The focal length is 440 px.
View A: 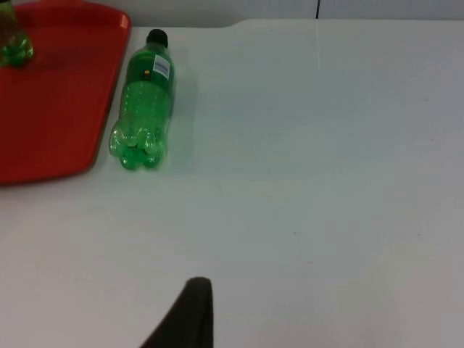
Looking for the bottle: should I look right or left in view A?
left
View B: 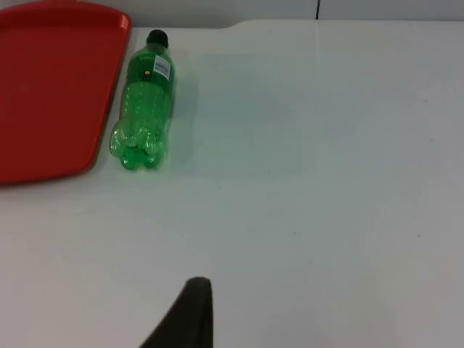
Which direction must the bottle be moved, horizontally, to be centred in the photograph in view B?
right
